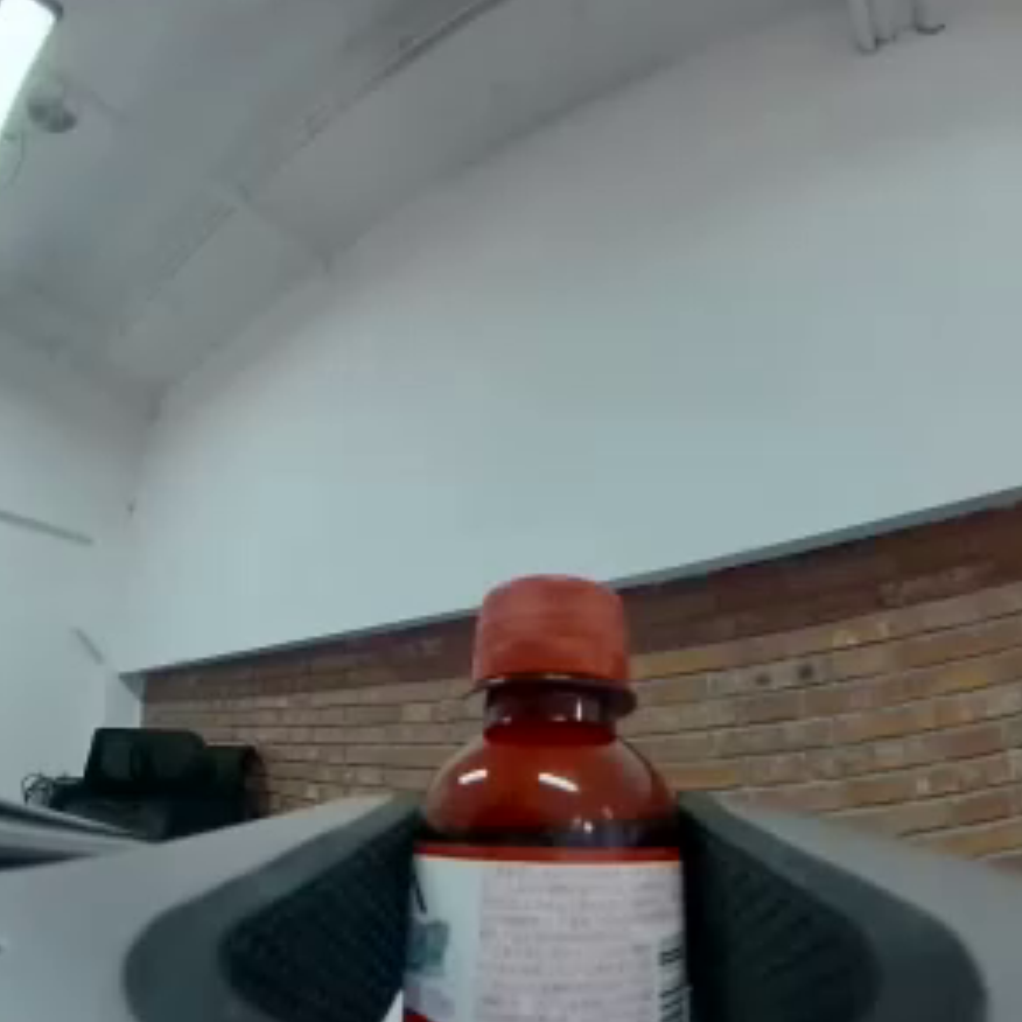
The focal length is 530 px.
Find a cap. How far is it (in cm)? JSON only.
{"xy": [533, 624], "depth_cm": 10.4}
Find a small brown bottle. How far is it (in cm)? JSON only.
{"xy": [544, 929], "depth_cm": 7.8}
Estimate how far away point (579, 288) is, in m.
1.297
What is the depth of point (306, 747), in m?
1.574
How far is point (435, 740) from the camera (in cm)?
132.3
